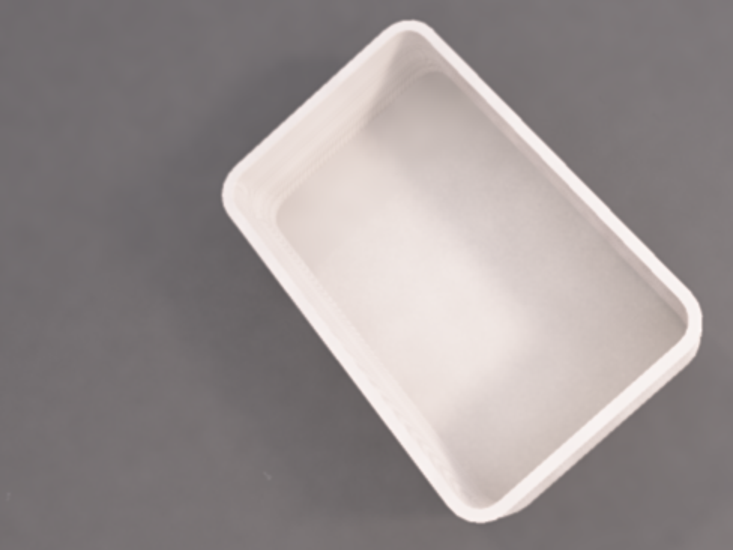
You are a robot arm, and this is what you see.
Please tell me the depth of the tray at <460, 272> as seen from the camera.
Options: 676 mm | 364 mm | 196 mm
364 mm
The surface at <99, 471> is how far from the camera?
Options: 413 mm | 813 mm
413 mm
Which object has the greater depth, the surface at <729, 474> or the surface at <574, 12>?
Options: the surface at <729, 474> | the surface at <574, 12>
the surface at <574, 12>
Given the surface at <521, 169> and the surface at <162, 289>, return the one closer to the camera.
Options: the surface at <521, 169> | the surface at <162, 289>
the surface at <521, 169>
